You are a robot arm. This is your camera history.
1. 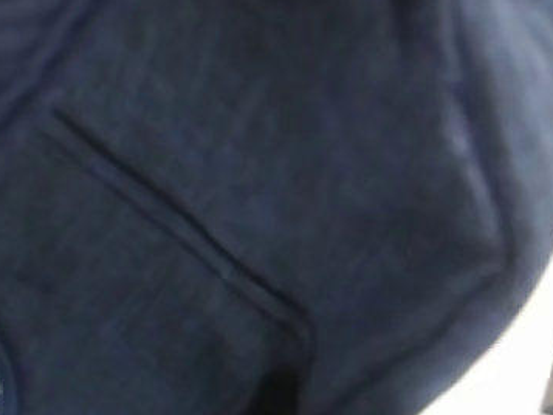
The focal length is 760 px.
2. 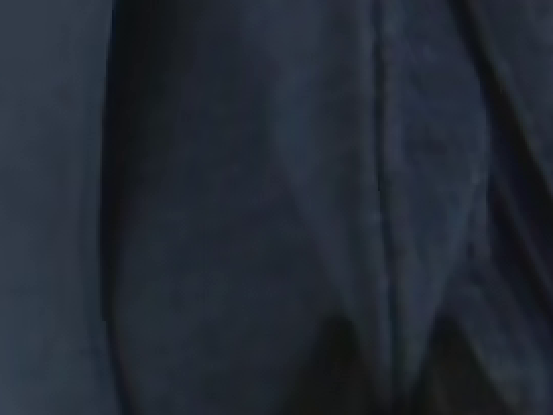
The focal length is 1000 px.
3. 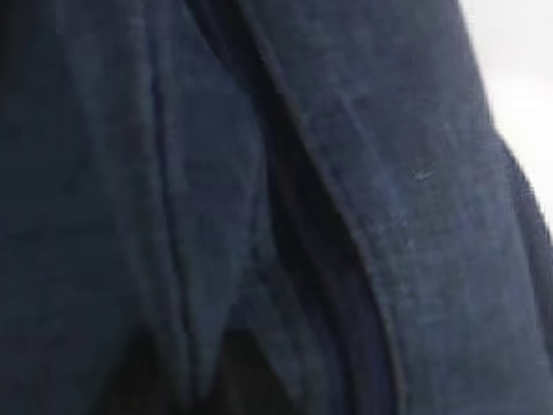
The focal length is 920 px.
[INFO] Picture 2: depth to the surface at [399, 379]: 10.2 cm
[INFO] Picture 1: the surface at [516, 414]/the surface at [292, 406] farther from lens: the surface at [516, 414]
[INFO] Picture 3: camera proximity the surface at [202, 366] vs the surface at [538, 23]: the surface at [202, 366]
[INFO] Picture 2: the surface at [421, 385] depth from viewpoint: 10.1 cm
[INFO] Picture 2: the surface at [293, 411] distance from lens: 9.6 cm
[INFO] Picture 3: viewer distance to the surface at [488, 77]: 50.5 cm
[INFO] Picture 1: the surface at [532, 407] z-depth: 31.3 cm
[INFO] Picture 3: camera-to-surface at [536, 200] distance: 49.1 cm
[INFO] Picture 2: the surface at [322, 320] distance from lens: 11.7 cm
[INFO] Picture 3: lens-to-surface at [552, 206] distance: 49.2 cm
